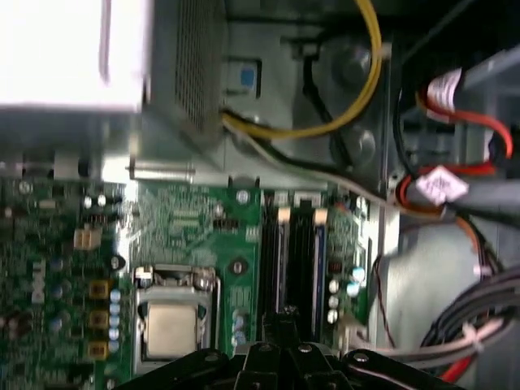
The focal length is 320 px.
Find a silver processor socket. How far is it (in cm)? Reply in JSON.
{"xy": [172, 324], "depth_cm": 19.2}
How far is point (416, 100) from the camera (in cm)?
16.5
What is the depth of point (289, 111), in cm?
21.0
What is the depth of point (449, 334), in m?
0.15
